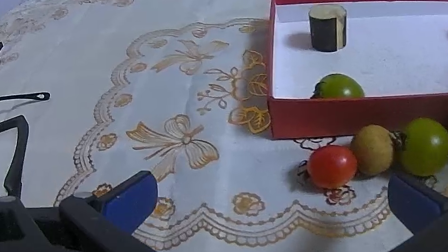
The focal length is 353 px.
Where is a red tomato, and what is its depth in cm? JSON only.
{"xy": [331, 165], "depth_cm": 19.0}
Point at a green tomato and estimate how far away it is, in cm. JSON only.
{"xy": [340, 87], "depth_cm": 22.8}
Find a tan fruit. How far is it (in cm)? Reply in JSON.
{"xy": [373, 148], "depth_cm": 19.5}
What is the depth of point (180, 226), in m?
0.183
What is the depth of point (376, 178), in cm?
20.2
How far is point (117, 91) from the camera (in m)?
0.299
